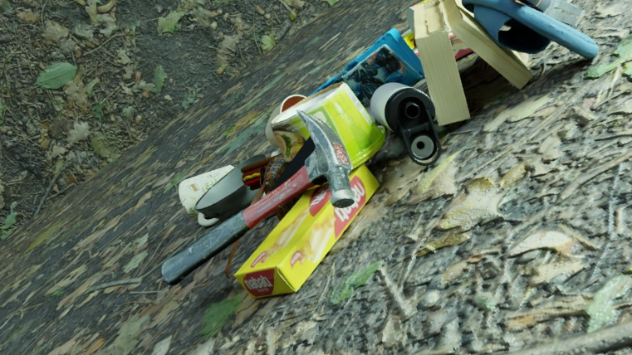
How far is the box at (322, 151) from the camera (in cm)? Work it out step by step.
Opposite edges: (343, 84), (343, 211)
True span across the view ≈ 19.8 cm
Span in pixels = 211 − 84 = 127 px
Focal length ≈ 760 px
Distance = focal length × true span / span in pixels = 760 × 19.8 / 127 = 118.5 cm
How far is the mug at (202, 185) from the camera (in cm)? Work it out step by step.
Opposite edges: (206, 172), (206, 227)
True span across the view ≈ 9.9 cm
Span in pixels = 227 − 172 = 55 px
Distance = focal length × true span / span in pixels = 760 × 9.9 / 55 = 136.8 cm
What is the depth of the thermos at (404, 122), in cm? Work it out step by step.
Opposite edges: (376, 88), (438, 155)
True span across the view ≈ 12.6 cm
Span in pixels = √((438 − 376)² + (155 − 88)²) = 91 px
Distance = focal length × true span / span in pixels = 760 × 12.6 / 91 = 105.2 cm
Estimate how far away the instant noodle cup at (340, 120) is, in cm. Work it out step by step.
Opposite edges: (284, 158), (368, 111)
True span across the view ≈ 12.9 cm
Span in pixels = √((368 − 284)² + (158 − 111)²) = 96 px
Distance = focal length × true span / span in pixels = 760 × 12.9 / 96 = 102.1 cm
